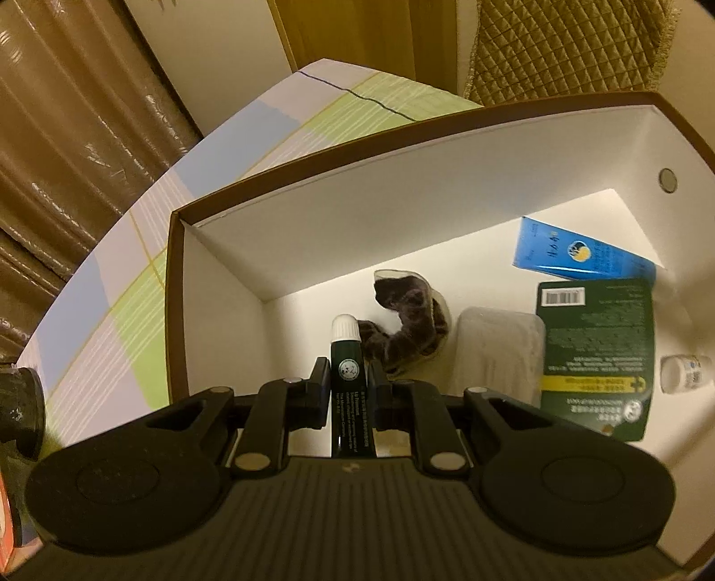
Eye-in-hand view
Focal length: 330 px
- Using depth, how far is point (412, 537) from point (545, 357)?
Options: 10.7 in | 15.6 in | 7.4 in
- 7.4 in
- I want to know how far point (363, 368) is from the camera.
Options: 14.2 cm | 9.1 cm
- 14.2 cm
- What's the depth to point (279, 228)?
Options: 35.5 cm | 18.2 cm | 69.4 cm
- 18.2 cm
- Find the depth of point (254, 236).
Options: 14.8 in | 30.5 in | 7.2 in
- 7.2 in
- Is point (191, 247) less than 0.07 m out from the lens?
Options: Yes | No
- No
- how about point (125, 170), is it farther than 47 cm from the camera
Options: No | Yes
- Yes
